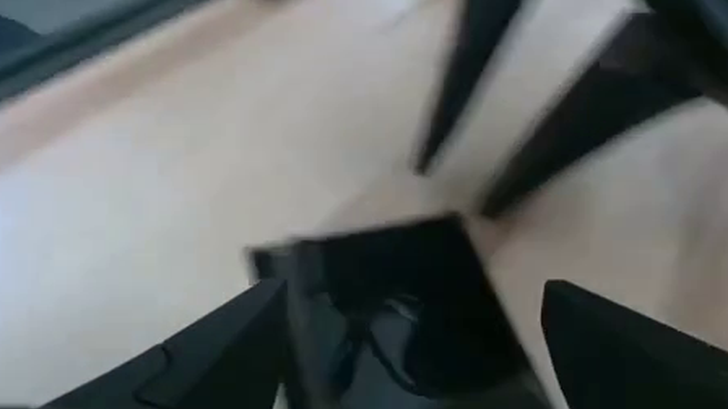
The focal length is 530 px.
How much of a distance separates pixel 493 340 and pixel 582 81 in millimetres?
75

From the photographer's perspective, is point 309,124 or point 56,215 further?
point 309,124

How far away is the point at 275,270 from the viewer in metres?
0.14

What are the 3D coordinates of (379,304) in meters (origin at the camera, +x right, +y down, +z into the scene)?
(0.004, 0.025, 0.131)

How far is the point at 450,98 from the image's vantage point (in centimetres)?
13.8

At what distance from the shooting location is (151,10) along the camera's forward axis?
0.20 metres

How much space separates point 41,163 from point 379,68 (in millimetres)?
113

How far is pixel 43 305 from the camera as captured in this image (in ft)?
0.40

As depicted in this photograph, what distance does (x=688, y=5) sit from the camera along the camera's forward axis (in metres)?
0.11

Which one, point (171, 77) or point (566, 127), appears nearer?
point (566, 127)

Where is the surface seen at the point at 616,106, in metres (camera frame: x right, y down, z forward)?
(0.062, -0.024, 0.129)

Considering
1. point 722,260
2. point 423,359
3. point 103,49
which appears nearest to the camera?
point 423,359

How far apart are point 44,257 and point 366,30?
0.448ft

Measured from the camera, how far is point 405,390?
118 mm

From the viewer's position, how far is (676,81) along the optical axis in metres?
0.12

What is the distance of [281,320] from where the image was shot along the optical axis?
0.334 feet

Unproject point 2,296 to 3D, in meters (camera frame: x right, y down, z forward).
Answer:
(-0.086, 0.022, 0.123)

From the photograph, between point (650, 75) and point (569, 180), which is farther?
point (569, 180)

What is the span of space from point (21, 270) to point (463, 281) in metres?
0.11

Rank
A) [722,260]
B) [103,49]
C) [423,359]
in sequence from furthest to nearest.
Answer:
[103,49]
[722,260]
[423,359]

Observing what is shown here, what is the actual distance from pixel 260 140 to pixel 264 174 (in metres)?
0.01

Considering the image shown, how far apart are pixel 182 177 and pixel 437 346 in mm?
85

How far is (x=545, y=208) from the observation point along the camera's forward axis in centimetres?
16.0
